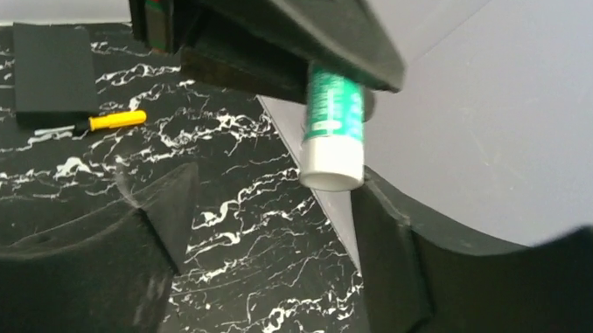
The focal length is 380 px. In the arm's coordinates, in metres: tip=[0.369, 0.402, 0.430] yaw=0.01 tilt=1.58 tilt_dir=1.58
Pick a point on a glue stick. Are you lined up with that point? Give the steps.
Glue stick: pixel (331, 171)
Going straight down, the gripper lands at: (271, 171)
Gap right in the image ≈ 0.003 m
Gap up in the image ≈ -0.021 m
Image right, in the arm's axes = (cos(yaw), sin(yaw)) = (cos(0.01), sin(0.01)) = (1.000, 0.010)
Image up, in the arm's axes = (-sin(yaw), cos(yaw)) = (-0.010, 1.000)
Move = gap right × image right + gap up × image up = 0.003 × (1.000, 0.010) + (-0.021) × (-0.010, 1.000) = (0.003, -0.021) m
Target = tip + move = (0.369, 0.402) + (0.003, -0.021) = (0.372, 0.381) m
Length of the move = √(0.003² + (-0.021)²) = 0.021 m
Lined up (within 0.02 m)? 0.021 ≥ 0.02, so no
